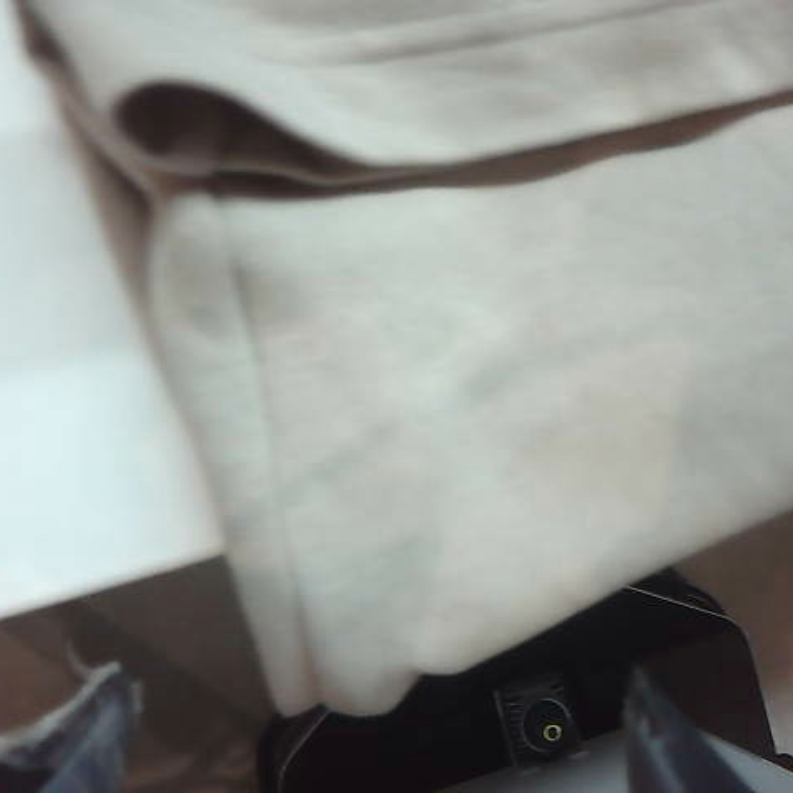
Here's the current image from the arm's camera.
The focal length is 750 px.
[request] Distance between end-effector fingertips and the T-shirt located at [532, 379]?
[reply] 7.0 centimeters
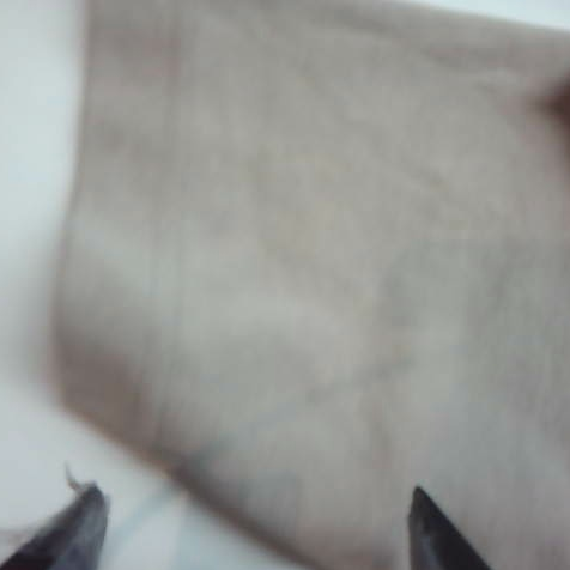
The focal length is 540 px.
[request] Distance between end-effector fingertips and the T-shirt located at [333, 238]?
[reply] 8.4 centimeters
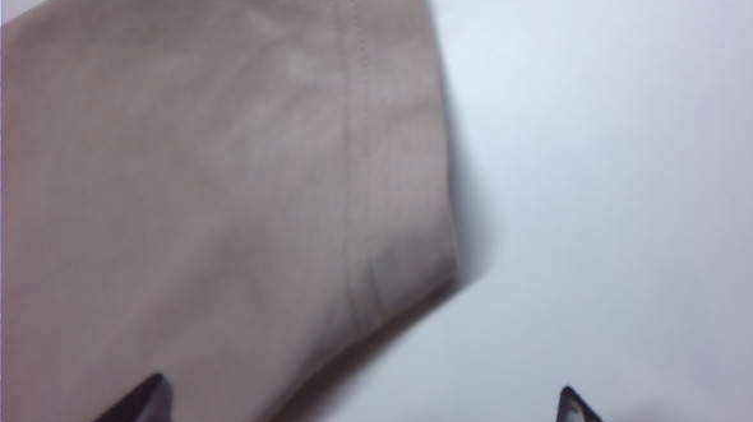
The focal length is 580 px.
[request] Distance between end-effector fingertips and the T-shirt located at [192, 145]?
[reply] 11.2 centimeters
